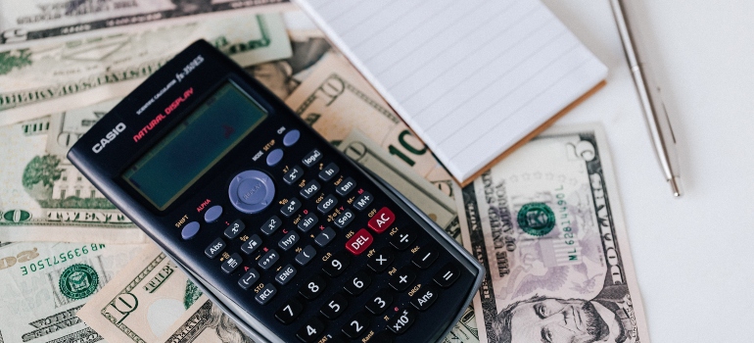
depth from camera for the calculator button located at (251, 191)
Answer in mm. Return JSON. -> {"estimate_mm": 440}
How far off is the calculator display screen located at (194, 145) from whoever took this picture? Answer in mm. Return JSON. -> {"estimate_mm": 450}
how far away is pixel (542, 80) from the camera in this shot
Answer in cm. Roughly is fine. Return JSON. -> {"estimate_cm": 47}
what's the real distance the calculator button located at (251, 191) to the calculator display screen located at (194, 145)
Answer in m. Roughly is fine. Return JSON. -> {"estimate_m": 0.03}
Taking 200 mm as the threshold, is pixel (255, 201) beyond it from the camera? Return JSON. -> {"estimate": true}
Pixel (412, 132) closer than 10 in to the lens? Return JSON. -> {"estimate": false}
